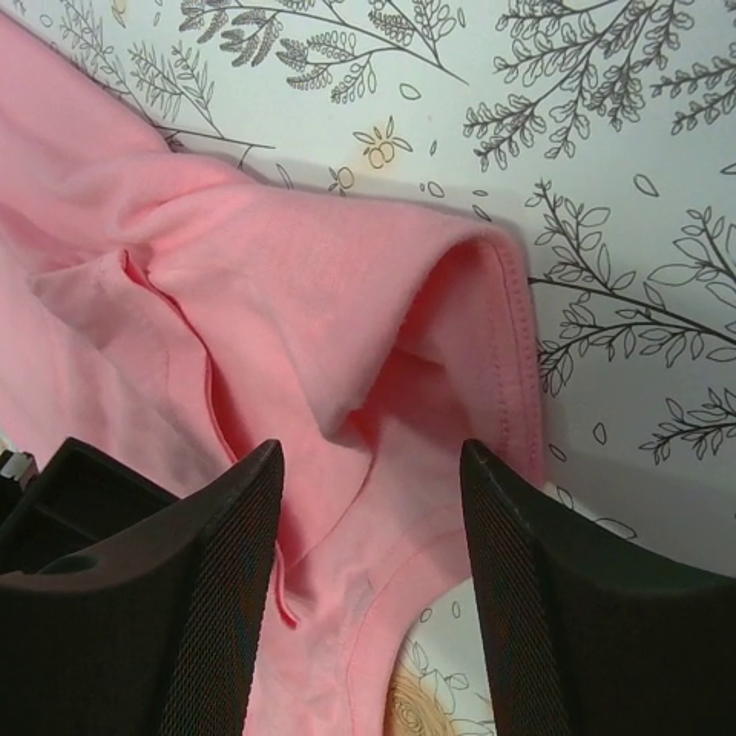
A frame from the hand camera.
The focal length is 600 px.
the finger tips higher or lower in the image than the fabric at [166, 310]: Lower
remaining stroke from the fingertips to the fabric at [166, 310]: 3.3 in
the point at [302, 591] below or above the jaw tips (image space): Below
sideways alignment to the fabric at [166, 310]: Left by 3.1 in
